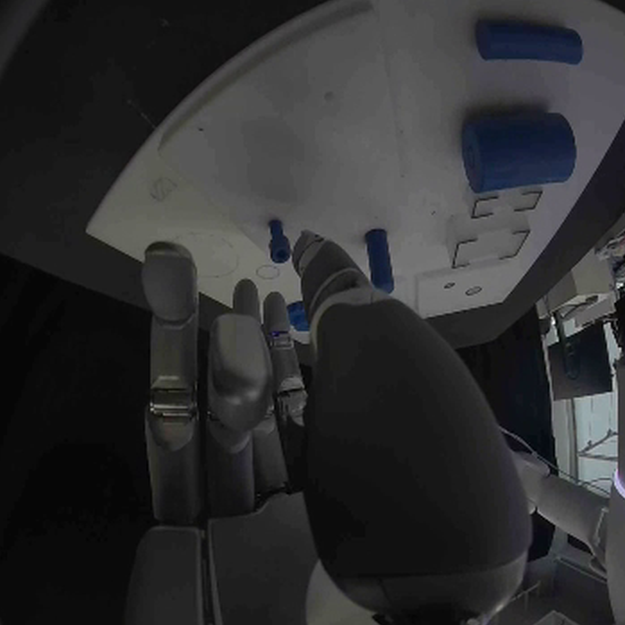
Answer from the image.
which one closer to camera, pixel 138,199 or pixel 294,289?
pixel 138,199
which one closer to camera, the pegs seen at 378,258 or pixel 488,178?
pixel 488,178
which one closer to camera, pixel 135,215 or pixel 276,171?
pixel 276,171
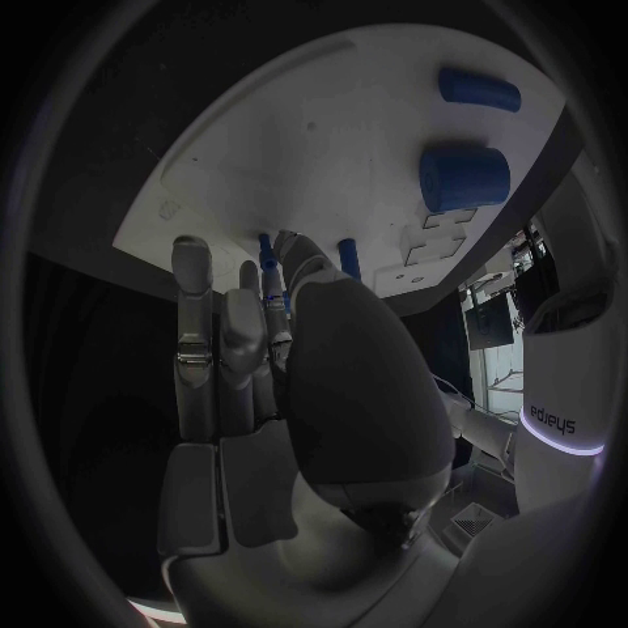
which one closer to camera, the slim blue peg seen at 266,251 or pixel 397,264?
slim blue peg seen at 266,251
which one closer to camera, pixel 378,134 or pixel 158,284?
pixel 378,134
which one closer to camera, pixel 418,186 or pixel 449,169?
pixel 449,169
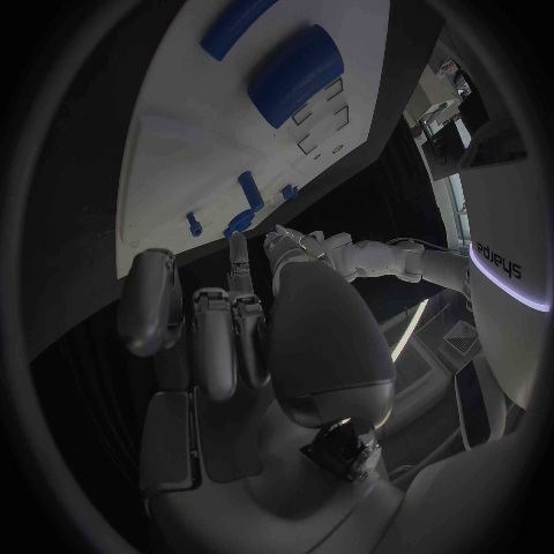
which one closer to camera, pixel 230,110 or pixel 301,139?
pixel 230,110
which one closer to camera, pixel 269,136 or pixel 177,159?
pixel 177,159
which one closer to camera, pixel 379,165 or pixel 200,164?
pixel 200,164
